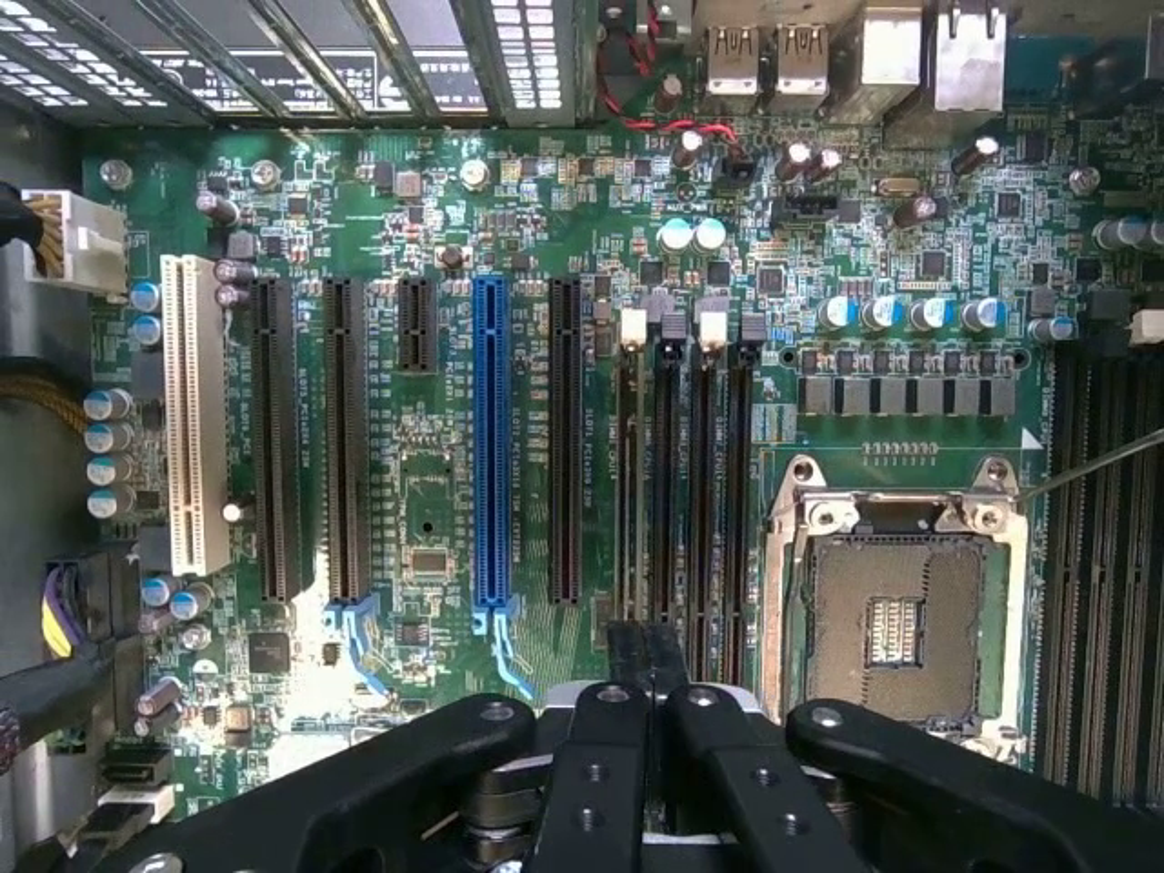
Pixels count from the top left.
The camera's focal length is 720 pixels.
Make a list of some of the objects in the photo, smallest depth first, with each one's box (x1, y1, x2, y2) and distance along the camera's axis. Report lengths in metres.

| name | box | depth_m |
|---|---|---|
| white power connector | [22, 189, 127, 296] | 0.181 |
| green motherboard | [85, 107, 1115, 815] | 0.202 |

